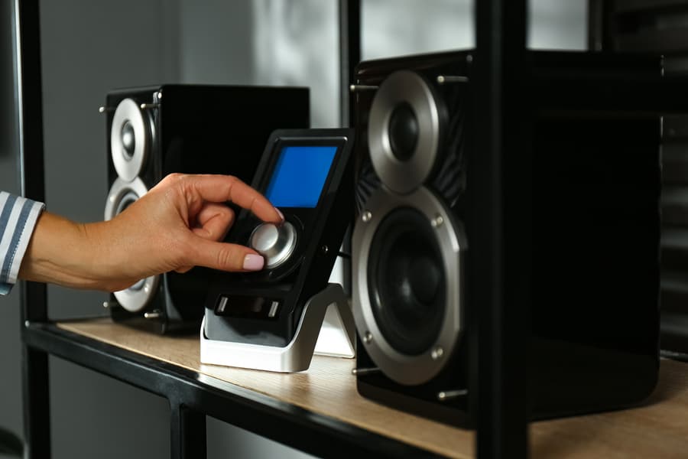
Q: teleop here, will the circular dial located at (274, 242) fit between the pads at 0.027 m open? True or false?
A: false
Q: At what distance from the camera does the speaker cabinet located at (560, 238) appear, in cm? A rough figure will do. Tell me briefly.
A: Looking through the camera, the speaker cabinet located at (560, 238) is about 96 cm away.
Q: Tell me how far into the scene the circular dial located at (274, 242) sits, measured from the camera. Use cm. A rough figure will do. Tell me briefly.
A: The distance between the lens and the circular dial located at (274, 242) is 113 cm.
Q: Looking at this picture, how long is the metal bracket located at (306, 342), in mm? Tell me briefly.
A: At full length, the metal bracket located at (306, 342) measures close to 124 mm.
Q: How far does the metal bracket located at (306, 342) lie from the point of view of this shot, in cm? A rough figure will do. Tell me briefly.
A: Looking through the camera, the metal bracket located at (306, 342) is about 111 cm away.
